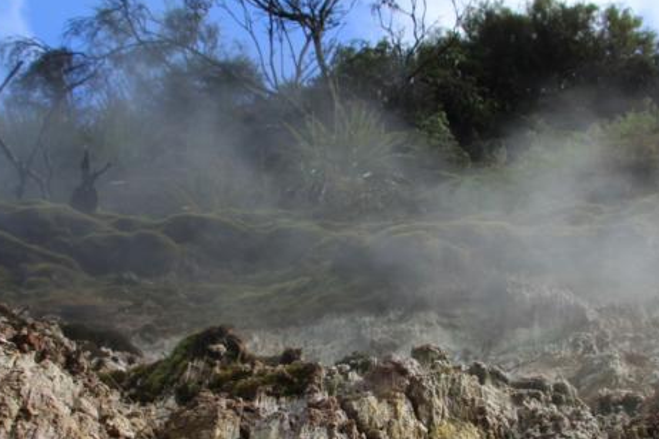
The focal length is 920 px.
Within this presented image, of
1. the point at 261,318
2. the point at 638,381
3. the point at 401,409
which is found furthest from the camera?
the point at 261,318

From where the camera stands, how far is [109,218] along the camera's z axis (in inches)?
453

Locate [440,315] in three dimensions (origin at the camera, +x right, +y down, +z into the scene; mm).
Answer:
(823, 717, 6814)

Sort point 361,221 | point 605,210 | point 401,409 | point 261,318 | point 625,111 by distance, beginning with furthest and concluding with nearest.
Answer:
1. point 625,111
2. point 361,221
3. point 605,210
4. point 261,318
5. point 401,409

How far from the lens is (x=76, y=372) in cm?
427

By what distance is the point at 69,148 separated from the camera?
61.0 ft

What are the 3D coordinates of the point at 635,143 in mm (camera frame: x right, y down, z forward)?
(3696, -915, 11184)

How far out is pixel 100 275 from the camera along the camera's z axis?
9437 millimetres

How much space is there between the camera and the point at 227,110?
19.2 meters

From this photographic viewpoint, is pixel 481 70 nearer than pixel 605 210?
No

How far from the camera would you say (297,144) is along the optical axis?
1622cm

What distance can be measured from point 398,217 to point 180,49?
1027cm

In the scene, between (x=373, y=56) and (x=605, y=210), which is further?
(x=373, y=56)

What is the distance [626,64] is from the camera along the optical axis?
60.8 ft

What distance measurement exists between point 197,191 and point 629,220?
8.48 metres

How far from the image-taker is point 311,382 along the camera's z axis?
448cm

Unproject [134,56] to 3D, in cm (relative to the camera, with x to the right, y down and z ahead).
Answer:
(-405, -338, 1969)

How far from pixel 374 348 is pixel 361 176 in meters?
6.95

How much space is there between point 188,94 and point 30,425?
54.2 ft

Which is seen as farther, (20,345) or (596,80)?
(596,80)

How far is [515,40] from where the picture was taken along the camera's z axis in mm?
19201

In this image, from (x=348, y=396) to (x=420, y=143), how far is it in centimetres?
1118

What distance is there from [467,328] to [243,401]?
9.00ft
